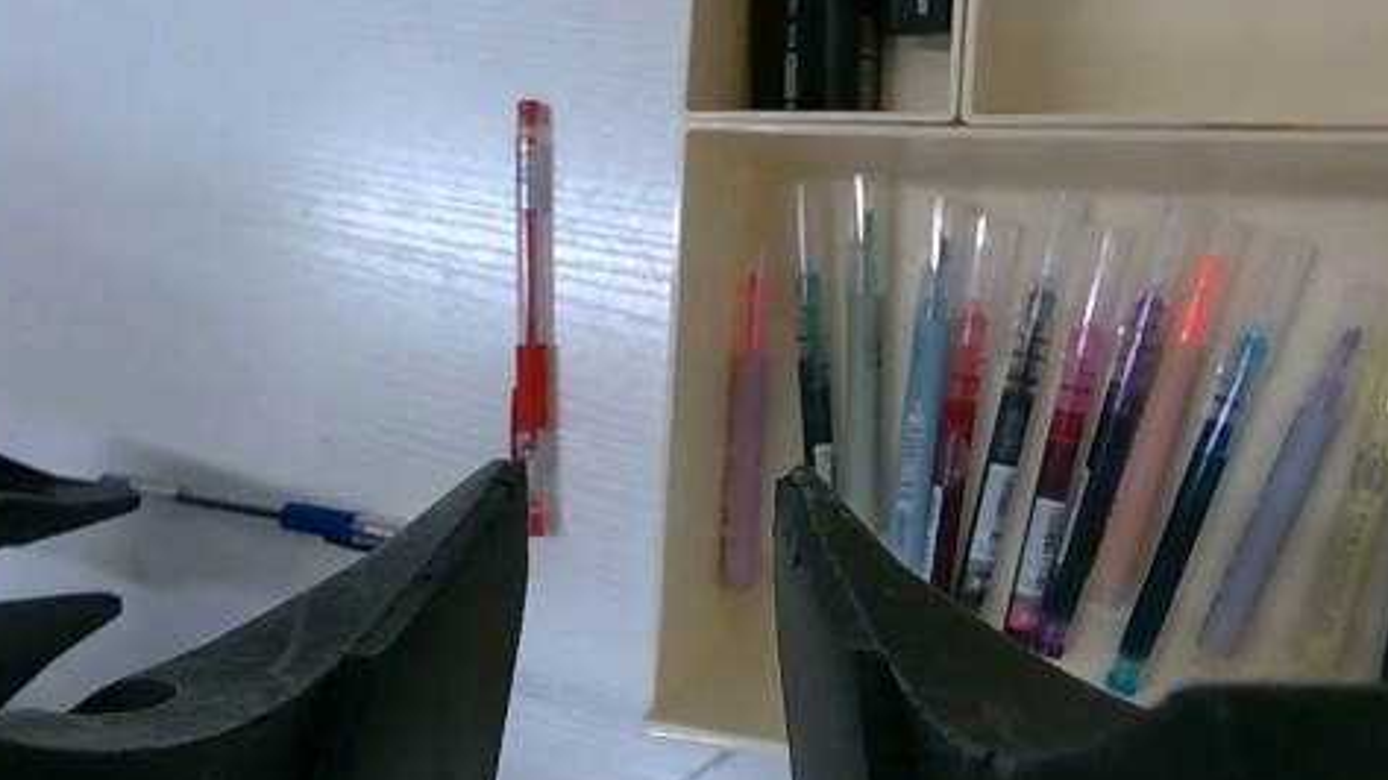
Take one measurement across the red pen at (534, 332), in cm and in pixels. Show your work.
Real size: about 14.9 cm
Opposite edges: (534, 101), (534, 535)
Size in pixels = 535 - 101 = 434 px
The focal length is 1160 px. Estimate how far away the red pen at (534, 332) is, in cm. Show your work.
Depth = focal length * real size / size in pixels = 1160 * 14.9 / 434 = 39.8 cm
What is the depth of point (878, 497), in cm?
36.0
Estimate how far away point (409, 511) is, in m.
0.41
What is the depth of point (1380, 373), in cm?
32.2
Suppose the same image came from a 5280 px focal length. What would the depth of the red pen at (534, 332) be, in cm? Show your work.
Depth = focal length * real size / size in pixels = 5280 * 14.9 / 434 = 181.3 cm
